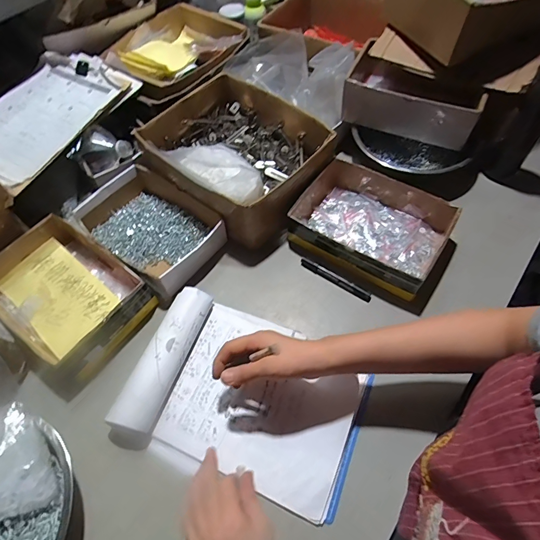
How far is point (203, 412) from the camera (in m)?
0.496
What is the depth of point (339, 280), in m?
0.631
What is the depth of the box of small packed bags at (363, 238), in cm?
66.6
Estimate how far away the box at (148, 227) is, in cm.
69.1
